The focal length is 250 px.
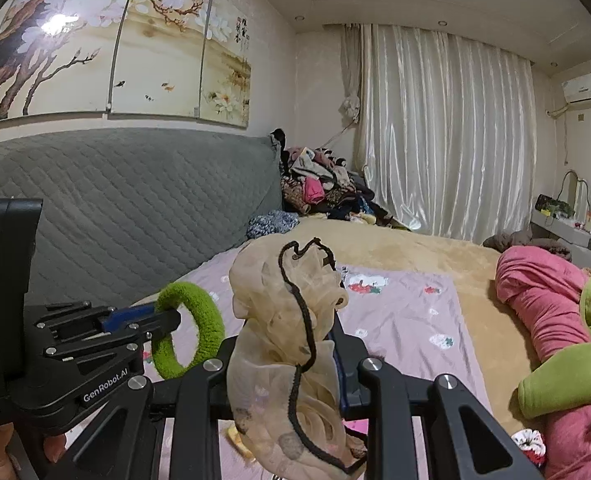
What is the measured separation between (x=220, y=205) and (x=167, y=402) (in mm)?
1245

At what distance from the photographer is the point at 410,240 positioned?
4.677ft

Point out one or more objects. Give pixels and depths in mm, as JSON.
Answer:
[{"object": "beige gauzy scrunchie", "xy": [283, 334], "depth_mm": 85}]

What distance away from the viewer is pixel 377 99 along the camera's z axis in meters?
2.283

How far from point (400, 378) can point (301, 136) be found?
2.924 meters

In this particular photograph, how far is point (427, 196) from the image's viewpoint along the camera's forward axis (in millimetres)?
2370

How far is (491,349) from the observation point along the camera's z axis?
526mm

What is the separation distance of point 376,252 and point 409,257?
180 mm

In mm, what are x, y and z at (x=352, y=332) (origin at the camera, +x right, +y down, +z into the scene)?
(153, 249, 641)

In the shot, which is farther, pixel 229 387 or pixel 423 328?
pixel 423 328

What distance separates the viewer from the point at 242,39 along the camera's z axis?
1465 millimetres

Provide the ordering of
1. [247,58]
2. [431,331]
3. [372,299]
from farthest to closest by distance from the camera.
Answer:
[247,58] > [372,299] > [431,331]

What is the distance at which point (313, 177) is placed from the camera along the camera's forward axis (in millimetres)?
2013

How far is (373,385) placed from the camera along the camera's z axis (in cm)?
6.8

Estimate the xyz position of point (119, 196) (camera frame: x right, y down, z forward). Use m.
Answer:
(-0.590, -0.154, 0.693)

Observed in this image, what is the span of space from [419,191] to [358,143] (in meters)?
0.828

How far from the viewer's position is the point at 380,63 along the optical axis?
212.6 cm

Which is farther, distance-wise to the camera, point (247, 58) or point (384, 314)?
point (247, 58)
